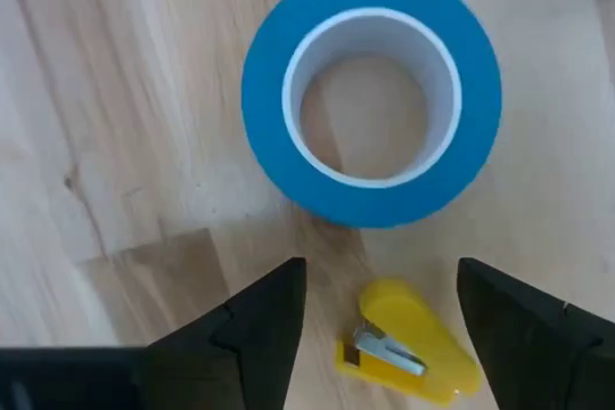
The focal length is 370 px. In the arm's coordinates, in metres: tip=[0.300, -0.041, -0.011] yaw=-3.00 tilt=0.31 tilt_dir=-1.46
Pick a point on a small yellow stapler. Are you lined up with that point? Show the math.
Small yellow stapler: pixel (406, 346)
Where the gripper would land: (385, 272)
Offset right in the picture ≈ 0.005 m
Offset up in the picture ≈ -0.019 m
Picture right, in the arm's axes = (cos(yaw), sin(yaw)) = (cos(-3.00), sin(-3.00)) = (-0.990, -0.141)
Picture up, in the arm's axes = (-sin(yaw), cos(yaw)) = (0.141, -0.990)
Move = offset right × picture right + offset up × picture up = 0.005 × (-0.990, -0.141) + (-0.019) × (0.141, -0.990) = (-0.008, 0.018) m
Goal = tip + move = (0.300, -0.041) + (-0.008, 0.018) = (0.292, -0.023) m
Length of the move = √((-0.008)² + 0.018²) = 0.01970 m
Lined up (within 0.02 m)? 0.01970 < 0.02, so yes
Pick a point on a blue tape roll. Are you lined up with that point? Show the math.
Blue tape roll: pixel (371, 108)
Where the gripper would land: (385, 272)
Offset right in the picture ≈ -0.003 m
Offset up in the picture ≈ 0.048 m
Picture right, in the arm's axes = (cos(yaw), sin(yaw)) = (cos(-3.00), sin(-3.00)) = (-0.990, -0.141)
Picture up, in the arm's axes = (-sin(yaw), cos(yaw)) = (0.141, -0.990)
Move = offset right × picture right + offset up × picture up = -0.003 × (-0.990, -0.141) + 0.048 × (0.141, -0.990) = (0.010, -0.047) m
Goal = tip + move = (0.300, -0.041) + (0.010, -0.047) = (0.310, -0.088) m
Length of the move = √(0.010² + (-0.047)²) = 0.048 m
Lined up (within 0.02 m)? 0.048 ≥ 0.02, so no
